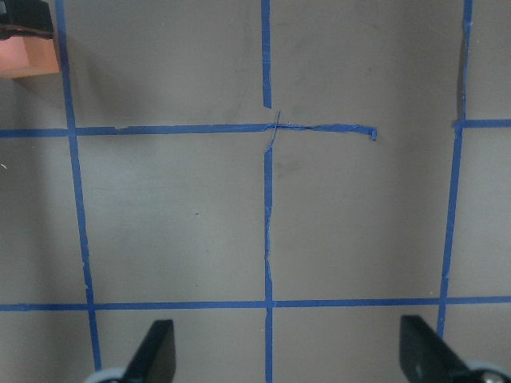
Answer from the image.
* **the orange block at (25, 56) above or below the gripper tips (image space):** above
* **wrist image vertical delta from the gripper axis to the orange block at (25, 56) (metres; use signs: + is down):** -0.174
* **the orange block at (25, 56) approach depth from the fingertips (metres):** 0.248
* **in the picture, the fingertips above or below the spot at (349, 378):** above
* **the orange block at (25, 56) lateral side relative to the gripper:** left
